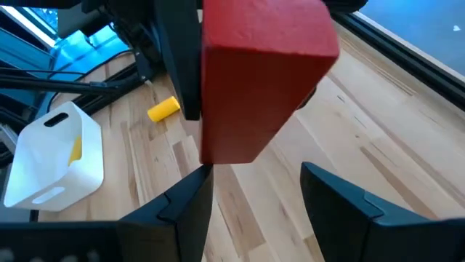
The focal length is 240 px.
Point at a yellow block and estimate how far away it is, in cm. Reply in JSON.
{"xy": [168, 106], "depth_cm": 48.3}
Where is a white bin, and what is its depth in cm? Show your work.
Location: (46, 146)
Edges: (51, 210), (61, 106)
Size in the image = sqrt((61 - 51)^2 + (210 - 106)^2) = 104 px
Physical size: about 21.8 cm
Distance = focal length * physical size / size in the image = 240 * 21.8 / 104 = 50.3 cm
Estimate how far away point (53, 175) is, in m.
0.496
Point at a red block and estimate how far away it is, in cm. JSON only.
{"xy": [270, 49], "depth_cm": 4.9}
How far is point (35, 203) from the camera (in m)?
0.410
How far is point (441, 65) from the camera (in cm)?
35.7
